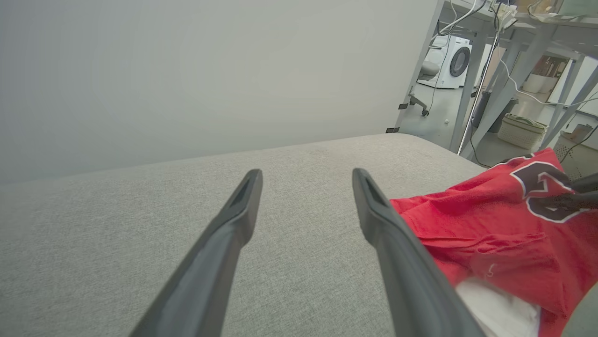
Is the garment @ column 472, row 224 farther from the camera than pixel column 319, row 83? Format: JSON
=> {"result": false}
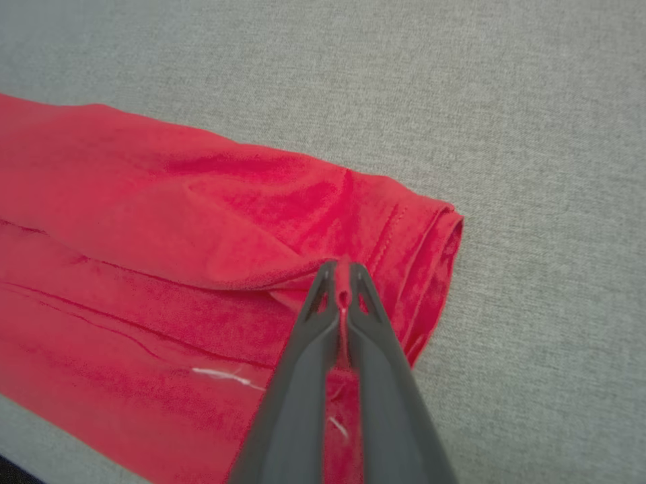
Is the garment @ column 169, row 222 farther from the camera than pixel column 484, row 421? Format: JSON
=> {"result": true}
